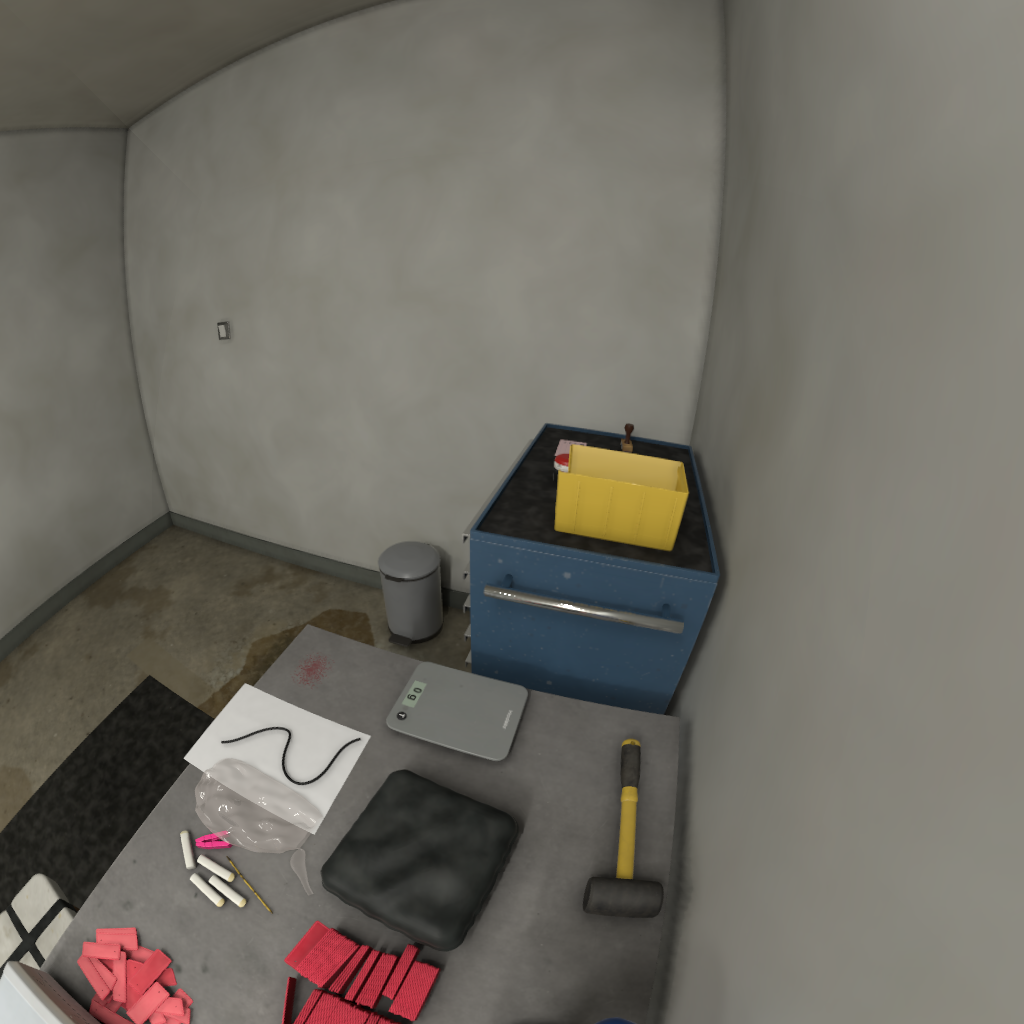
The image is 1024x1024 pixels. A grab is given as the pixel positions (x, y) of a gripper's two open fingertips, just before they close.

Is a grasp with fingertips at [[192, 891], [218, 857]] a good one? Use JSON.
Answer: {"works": true}

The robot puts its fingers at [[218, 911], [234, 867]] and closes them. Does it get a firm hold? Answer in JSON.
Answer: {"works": true}

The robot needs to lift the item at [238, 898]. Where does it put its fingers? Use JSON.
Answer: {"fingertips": [[204, 904], [226, 862]]}

